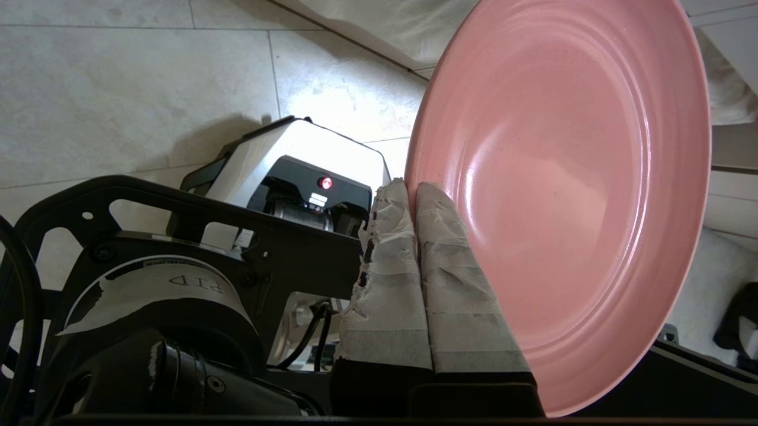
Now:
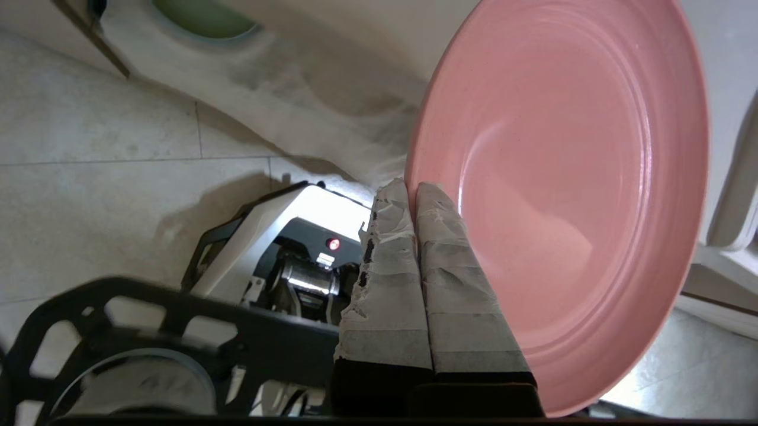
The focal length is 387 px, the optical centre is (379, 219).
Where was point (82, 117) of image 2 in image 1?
out of view
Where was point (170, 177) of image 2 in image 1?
[162, 49]
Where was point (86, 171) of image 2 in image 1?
[64, 37]
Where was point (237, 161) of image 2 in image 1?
[233, 34]
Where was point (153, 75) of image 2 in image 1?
out of view
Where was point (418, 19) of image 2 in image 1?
out of view
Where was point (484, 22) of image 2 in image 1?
moved
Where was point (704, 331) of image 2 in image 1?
hidden
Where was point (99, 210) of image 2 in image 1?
[85, 86]
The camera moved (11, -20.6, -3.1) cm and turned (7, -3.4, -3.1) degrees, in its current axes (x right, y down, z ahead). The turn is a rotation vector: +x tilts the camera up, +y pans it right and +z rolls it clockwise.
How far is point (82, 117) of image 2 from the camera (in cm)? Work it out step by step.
Same point in image 1: out of view, so can't triangulate
Depth ≈ 92.5 cm
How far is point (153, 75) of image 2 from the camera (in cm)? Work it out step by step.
Same point in image 1: out of view, so can't triangulate
Depth ≈ 73.8 cm
